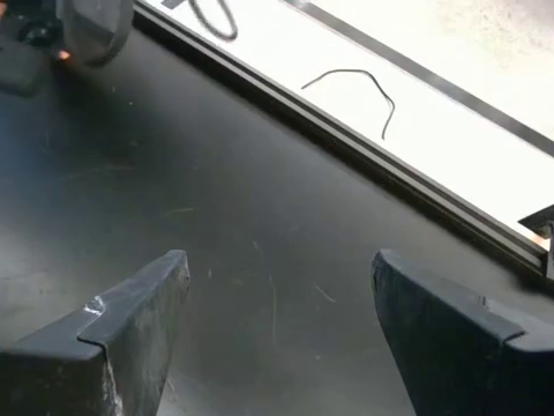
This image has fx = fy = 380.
depth reading for pixel (397,91) (centimeters): 154.5
which farther pixel (375,54) vs pixel (544,299): pixel (375,54)
camera range to pixel (23,303) (centimeters): 29.9
range to pixel (54,50) (centimeters): 33.7
farther target (pixel (502,31), pixel (189,133)): pixel (502,31)
3D dist pixel (502,31) to pixel (54,50) (centimeters): 198.6
line length pixel (544,299) to pixel (375,54) (centimeters): 148.8
